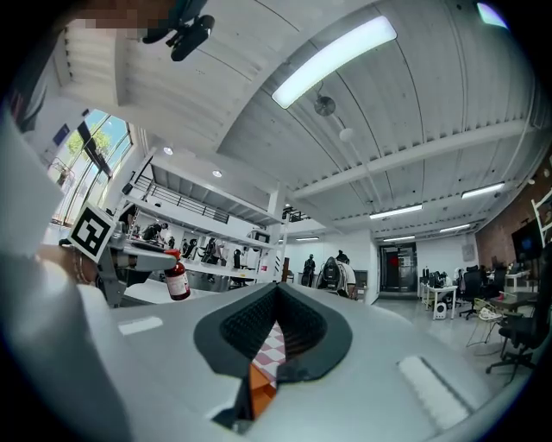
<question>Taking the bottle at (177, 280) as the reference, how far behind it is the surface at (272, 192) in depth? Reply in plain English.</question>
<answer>About 2.48 m further away.</answer>
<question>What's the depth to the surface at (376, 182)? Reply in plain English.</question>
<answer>It's 2.11 m away.</answer>
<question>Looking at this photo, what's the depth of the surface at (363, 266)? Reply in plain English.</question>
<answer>About 3.65 m.</answer>
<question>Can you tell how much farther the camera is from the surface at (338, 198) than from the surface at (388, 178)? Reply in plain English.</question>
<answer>It's 1.03 m farther away.</answer>
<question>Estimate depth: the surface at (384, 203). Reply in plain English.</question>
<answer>I'd estimate 2.64 m.</answer>
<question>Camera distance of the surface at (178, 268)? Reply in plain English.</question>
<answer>0.19 m or so.</answer>
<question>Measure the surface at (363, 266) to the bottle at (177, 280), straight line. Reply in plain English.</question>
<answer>About 4.77 m apart.</answer>
